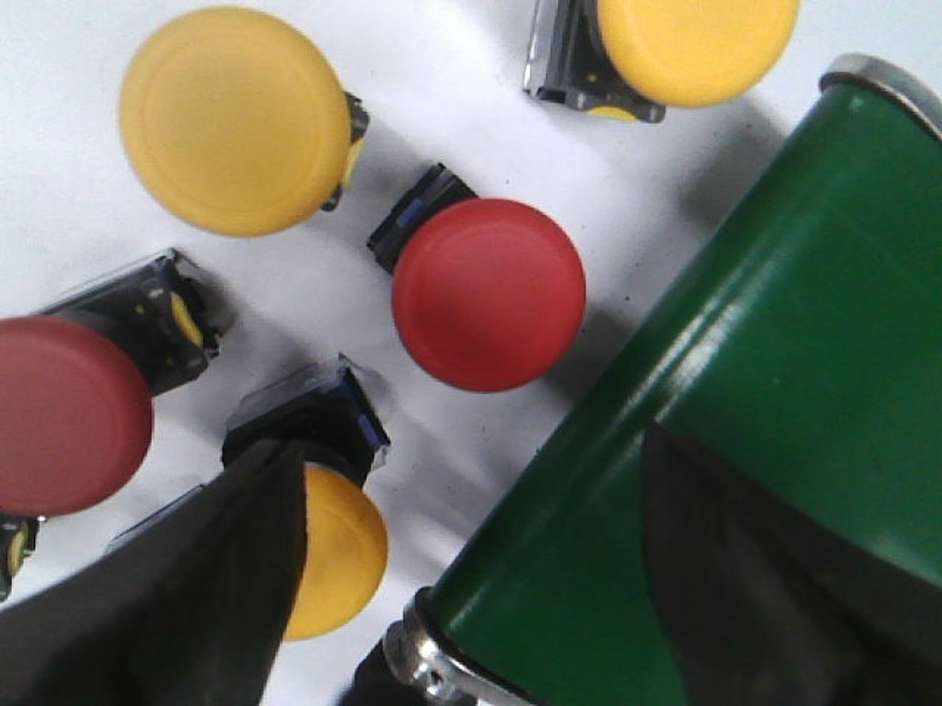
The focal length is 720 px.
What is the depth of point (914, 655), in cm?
6.0
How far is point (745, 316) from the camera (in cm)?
15.4
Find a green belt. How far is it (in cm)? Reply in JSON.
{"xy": [751, 369], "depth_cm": 15.7}
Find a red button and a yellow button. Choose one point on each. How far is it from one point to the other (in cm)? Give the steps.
Red button: at (489, 294), depth ≈ 13.7 cm
Yellow button: at (233, 119), depth ≈ 12.3 cm
Gap across the image ≈ 5.3 cm
Depth gap = 13.7 - 12.3 = 1.4 cm
Total distance = √(gap across the image² + depth gap²) = √(5.3² + 1.4²) = 5.5 cm
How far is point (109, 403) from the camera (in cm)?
13.1
